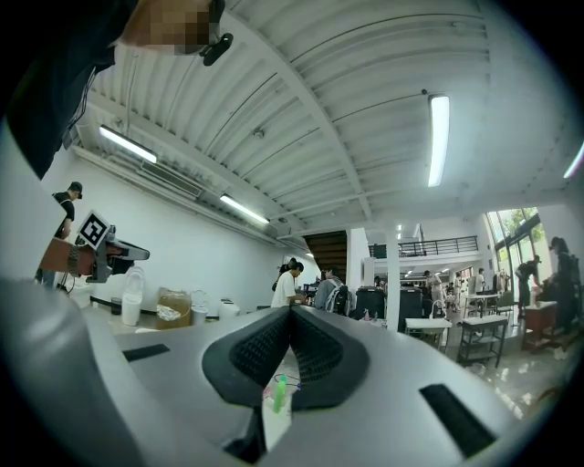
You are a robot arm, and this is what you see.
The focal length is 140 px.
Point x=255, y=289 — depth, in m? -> 4.094 m
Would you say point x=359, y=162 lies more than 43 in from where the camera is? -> yep
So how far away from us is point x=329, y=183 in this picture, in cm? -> 215.4 cm
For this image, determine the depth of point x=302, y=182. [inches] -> 87.8 in
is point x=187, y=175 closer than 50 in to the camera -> nope
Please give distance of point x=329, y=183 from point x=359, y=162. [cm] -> 61.0 cm
